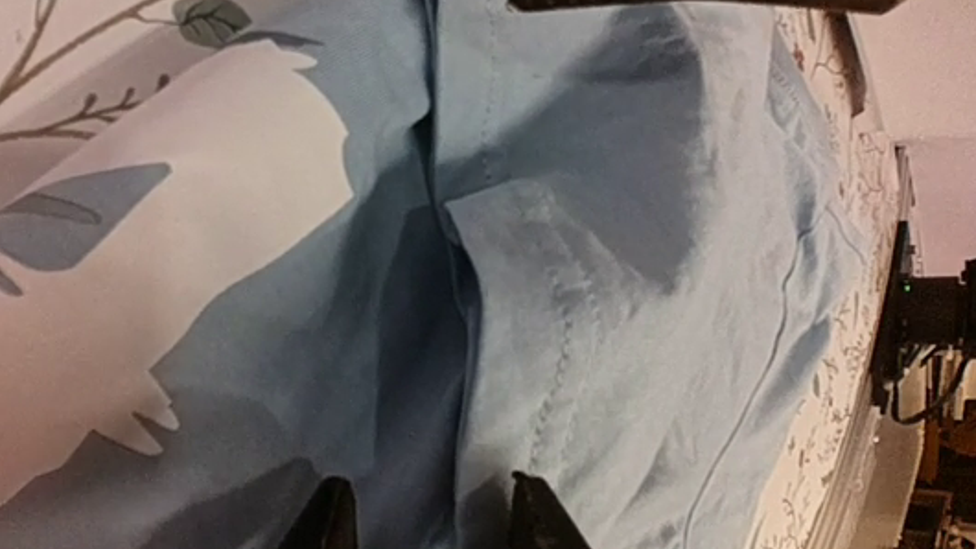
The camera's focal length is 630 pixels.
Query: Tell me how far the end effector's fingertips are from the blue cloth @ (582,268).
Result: Around 47 millimeters.
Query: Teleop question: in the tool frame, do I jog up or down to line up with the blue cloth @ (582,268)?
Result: Up.
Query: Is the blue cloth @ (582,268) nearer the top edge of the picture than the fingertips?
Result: Yes.
